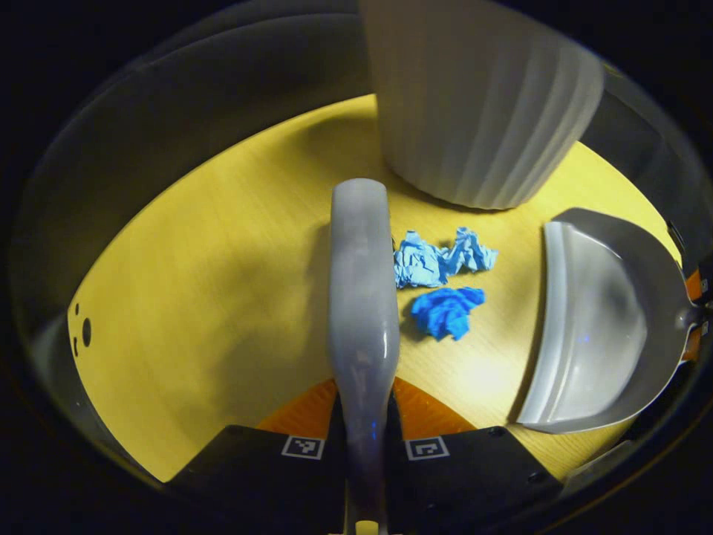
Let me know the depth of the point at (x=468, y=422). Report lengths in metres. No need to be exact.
0.08 metres
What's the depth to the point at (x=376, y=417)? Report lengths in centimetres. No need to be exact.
9 centimetres
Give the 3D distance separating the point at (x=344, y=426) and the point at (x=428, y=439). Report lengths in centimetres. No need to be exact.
4 centimetres
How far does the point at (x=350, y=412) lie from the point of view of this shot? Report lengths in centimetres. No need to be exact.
9 centimetres
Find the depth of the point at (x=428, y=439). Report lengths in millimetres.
67 millimetres
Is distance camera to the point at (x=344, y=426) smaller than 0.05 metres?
no
